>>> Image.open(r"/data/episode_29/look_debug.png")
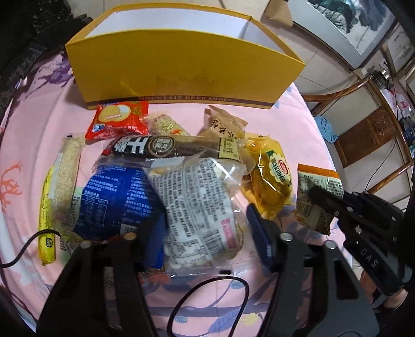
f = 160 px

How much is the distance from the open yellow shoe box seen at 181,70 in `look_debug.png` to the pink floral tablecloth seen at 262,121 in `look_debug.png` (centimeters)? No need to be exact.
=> 16 cm
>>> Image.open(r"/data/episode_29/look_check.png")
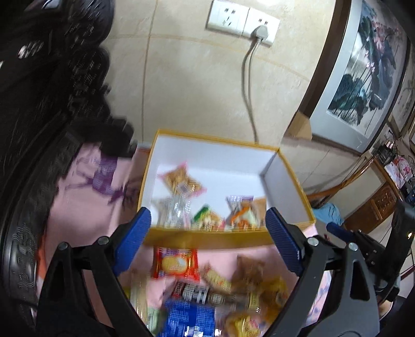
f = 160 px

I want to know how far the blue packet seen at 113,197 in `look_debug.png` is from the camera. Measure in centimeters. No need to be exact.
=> 12 cm
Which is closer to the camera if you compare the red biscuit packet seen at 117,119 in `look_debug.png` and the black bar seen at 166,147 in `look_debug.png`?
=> The black bar
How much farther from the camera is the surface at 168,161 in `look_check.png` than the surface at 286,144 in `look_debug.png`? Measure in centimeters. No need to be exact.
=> 16 cm
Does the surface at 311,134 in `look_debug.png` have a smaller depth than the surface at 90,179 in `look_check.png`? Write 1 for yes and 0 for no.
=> 1
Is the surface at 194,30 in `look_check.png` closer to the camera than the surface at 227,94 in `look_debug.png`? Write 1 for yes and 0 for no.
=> 0
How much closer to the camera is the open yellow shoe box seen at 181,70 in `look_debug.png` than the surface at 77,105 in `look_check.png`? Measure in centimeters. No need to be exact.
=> 11 cm
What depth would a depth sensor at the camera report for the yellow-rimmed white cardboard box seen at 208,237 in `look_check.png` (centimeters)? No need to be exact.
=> 22 cm
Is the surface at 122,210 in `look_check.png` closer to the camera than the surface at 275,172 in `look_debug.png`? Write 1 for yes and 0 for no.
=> 0
